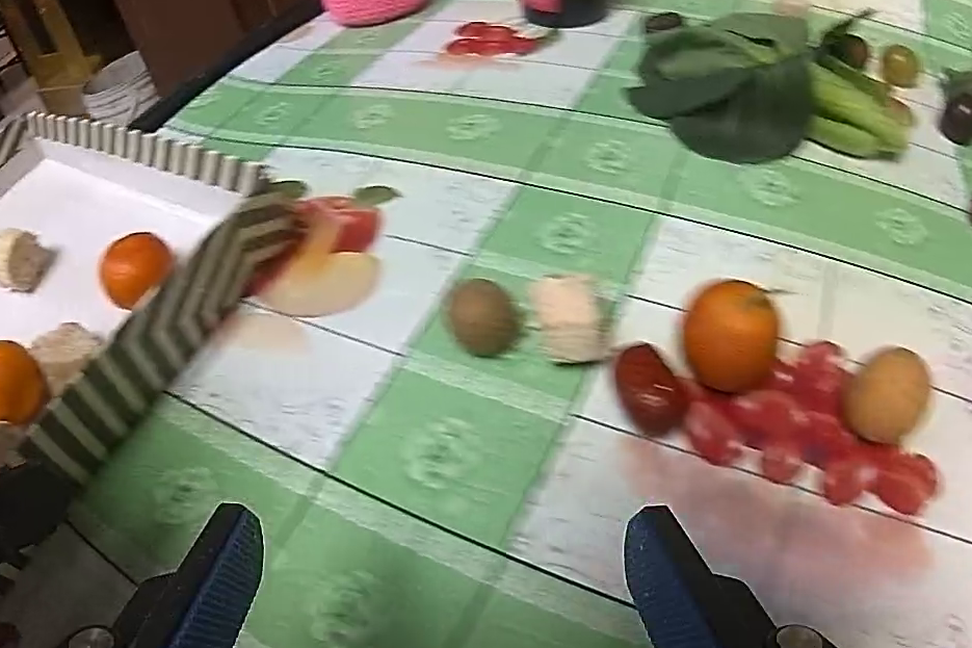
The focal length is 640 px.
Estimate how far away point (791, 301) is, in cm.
19.0
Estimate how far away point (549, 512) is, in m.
0.163
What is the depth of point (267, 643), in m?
0.151
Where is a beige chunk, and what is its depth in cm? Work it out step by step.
Pixel: (565, 300)
Endpoints: (557, 276), (578, 362)
Span in pixels = sqrt((578 - 557)^2 + (362 - 276)^2) = 89 px
Real span: about 2.5 cm
Depth = focal length * real span / span in pixels = 640 * 2.5 / 89 = 18.0 cm
